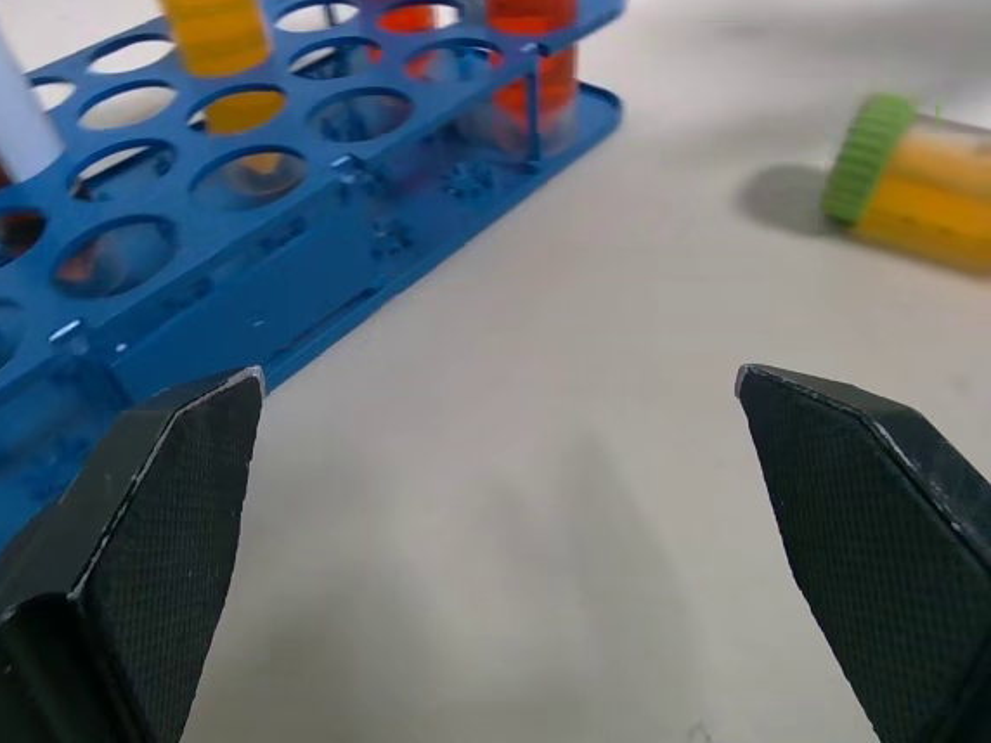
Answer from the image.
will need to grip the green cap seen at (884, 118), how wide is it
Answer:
1.2 centimetres
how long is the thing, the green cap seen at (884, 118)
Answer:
3.6 centimetres
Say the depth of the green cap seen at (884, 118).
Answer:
18.3 centimetres
